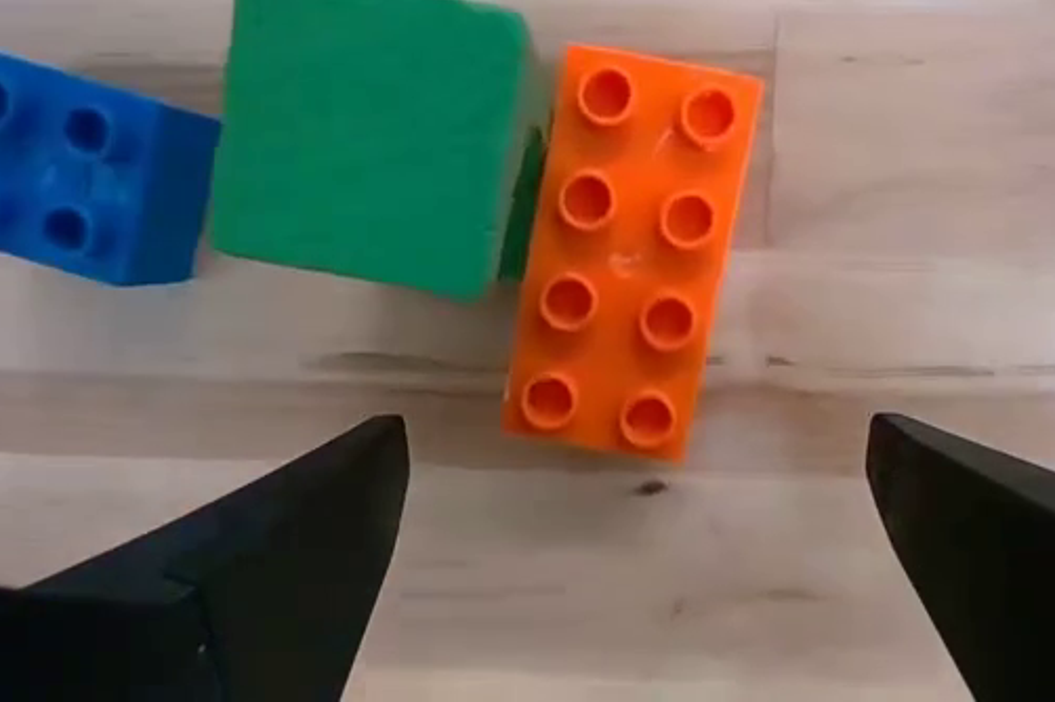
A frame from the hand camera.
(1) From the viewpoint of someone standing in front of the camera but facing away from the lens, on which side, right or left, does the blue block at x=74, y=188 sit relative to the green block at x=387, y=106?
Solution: left
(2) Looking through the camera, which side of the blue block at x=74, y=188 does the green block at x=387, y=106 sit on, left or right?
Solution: right
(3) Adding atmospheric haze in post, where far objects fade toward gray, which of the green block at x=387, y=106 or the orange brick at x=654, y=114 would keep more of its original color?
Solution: the green block
